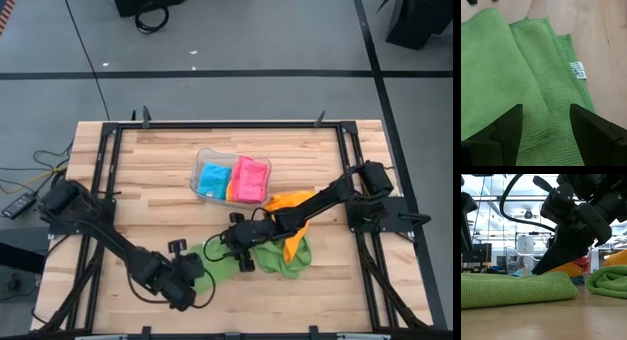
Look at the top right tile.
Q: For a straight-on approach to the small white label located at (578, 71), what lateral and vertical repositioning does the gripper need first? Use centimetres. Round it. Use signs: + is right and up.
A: [4, 1]
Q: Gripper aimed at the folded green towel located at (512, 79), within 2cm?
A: Nope
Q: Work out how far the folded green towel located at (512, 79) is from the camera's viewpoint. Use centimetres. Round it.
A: 14
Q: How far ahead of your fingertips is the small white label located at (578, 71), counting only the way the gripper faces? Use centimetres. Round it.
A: 6
